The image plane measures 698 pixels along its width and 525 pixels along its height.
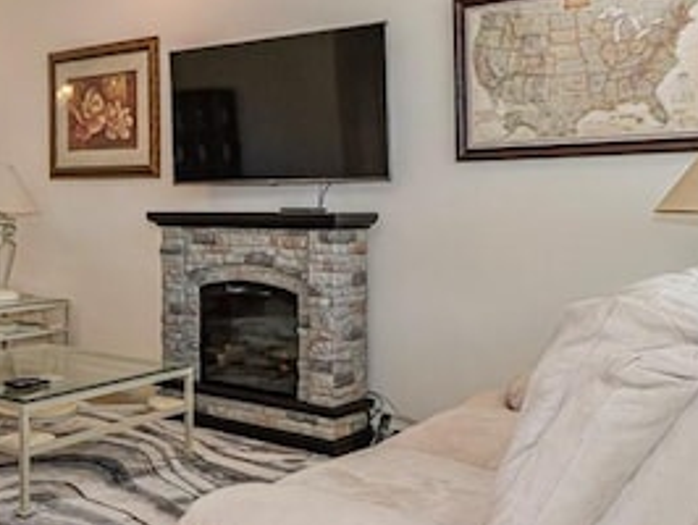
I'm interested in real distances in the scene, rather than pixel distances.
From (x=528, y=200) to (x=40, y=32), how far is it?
319cm

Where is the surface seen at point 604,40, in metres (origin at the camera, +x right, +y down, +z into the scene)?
(0.92, -0.84, 3.63)

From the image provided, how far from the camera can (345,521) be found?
1.58m

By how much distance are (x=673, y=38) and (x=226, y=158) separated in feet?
6.62

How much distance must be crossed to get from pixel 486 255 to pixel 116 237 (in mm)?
2188

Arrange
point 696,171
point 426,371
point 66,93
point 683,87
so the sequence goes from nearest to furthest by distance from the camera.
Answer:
point 696,171, point 683,87, point 426,371, point 66,93

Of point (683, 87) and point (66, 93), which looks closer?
point (683, 87)

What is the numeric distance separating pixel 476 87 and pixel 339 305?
1.08m

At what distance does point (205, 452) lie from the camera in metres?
4.00

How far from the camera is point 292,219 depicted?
4.15m

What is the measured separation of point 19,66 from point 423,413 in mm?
3282

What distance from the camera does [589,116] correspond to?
12.1ft

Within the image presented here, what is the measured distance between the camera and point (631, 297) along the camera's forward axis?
1.53 metres

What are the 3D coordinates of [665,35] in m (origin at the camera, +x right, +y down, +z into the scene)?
(1.10, -0.82, 3.53)

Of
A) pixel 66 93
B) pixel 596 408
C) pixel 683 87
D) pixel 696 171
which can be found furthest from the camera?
pixel 66 93

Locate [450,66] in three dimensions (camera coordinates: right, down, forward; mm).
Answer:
(406, -832, 3987)

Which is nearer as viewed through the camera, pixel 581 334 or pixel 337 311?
pixel 581 334

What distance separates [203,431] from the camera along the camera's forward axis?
437cm

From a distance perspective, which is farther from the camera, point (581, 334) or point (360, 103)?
point (360, 103)

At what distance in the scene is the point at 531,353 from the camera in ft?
12.9

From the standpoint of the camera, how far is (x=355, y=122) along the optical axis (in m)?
4.11

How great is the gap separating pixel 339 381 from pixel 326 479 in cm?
203

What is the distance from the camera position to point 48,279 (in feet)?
17.9
